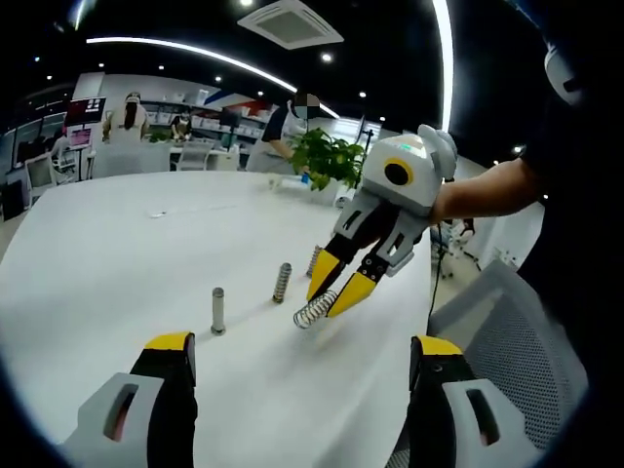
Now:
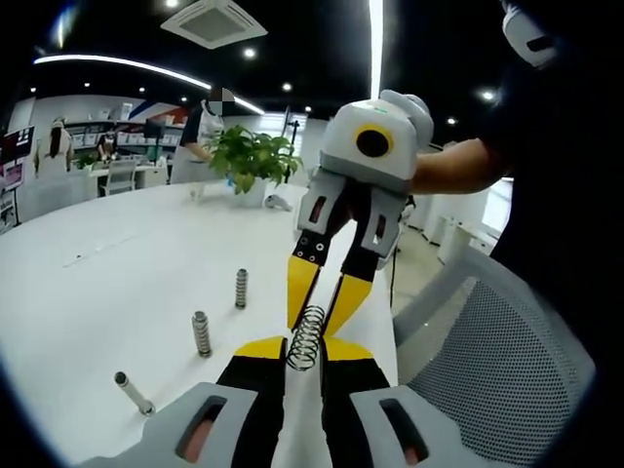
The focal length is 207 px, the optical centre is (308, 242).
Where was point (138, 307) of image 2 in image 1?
[223, 259]
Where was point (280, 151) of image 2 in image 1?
[355, 158]
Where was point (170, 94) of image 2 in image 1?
[246, 86]
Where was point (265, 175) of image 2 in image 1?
[339, 178]
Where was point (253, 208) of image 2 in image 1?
[326, 205]
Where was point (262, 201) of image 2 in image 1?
[334, 201]
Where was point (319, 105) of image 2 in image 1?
[393, 116]
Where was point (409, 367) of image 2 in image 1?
hidden
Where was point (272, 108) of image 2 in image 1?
[347, 114]
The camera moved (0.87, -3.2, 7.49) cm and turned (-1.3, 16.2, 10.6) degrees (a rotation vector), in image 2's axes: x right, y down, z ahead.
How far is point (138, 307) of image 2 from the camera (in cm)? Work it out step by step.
Same point in image 1: (223, 259)
Lens distortion: too large to triangulate
Estimated depth ~ 19.8 cm
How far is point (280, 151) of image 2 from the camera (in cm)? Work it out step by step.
Same point in image 1: (355, 158)
Lens distortion: too large to triangulate
Estimated depth ~ 78.3 cm
